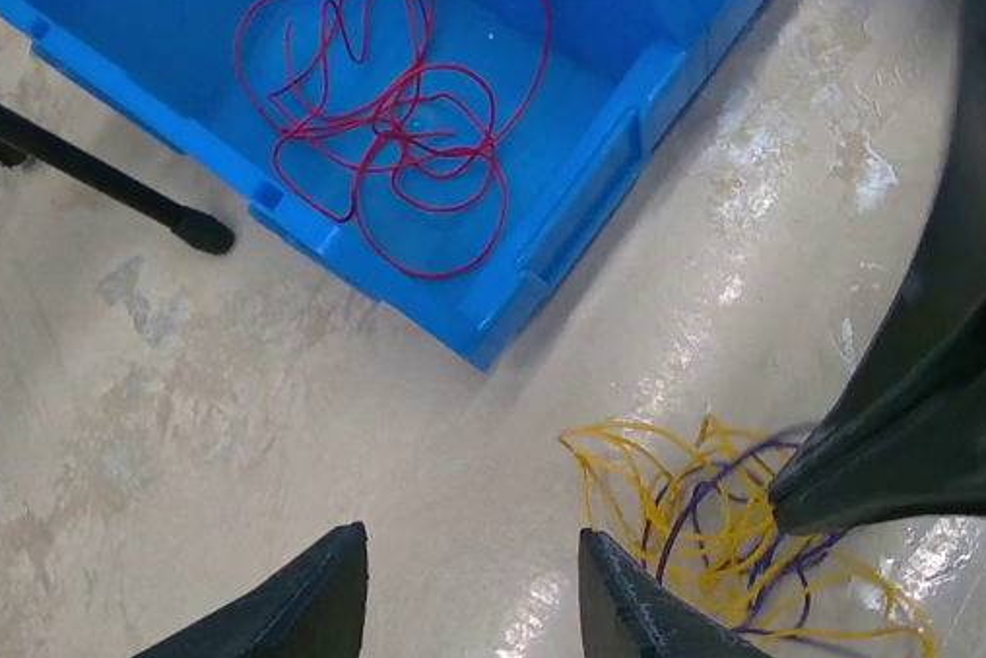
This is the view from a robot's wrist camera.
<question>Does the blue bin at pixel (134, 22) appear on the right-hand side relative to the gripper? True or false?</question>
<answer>false</answer>
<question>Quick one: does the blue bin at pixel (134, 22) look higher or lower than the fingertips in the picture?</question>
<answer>higher</answer>
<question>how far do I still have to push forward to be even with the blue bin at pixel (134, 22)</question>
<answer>0.280 m</answer>
